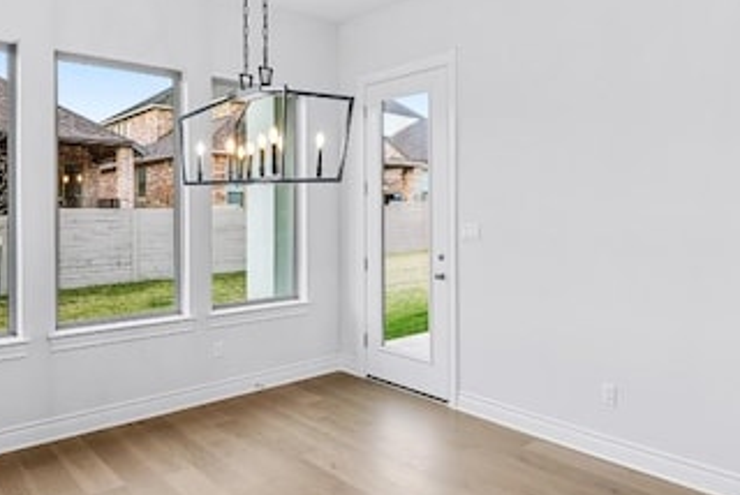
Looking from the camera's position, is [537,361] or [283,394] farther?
[283,394]

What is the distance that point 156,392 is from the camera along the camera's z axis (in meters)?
4.28

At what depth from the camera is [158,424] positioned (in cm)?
410

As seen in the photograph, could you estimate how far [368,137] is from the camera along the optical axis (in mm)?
4981

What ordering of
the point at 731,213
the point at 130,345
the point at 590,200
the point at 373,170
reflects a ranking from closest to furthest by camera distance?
the point at 731,213 < the point at 590,200 < the point at 130,345 < the point at 373,170

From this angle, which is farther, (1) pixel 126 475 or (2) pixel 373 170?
(2) pixel 373 170

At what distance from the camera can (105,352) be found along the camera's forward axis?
4.04m

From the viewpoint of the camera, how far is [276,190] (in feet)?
16.6

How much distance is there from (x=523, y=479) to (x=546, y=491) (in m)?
0.15

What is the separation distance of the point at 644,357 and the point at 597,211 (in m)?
0.83

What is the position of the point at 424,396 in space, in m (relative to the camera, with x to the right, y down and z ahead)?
(0.40, 1.09, 4.62)

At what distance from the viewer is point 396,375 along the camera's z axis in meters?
4.89

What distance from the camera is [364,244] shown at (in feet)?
16.7

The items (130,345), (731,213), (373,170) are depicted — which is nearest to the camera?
(731,213)

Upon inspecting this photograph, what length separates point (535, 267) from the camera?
12.5 ft

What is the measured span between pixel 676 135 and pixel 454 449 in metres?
2.14

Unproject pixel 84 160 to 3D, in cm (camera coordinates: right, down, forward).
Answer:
(-188, -58, 401)

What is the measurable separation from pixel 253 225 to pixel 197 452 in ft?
6.13

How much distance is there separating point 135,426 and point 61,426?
44 centimetres

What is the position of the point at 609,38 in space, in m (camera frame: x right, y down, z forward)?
(1.35, -1.19, 3.36)

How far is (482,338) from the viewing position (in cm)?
417

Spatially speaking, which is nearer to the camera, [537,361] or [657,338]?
[657,338]

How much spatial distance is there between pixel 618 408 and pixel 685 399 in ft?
1.26
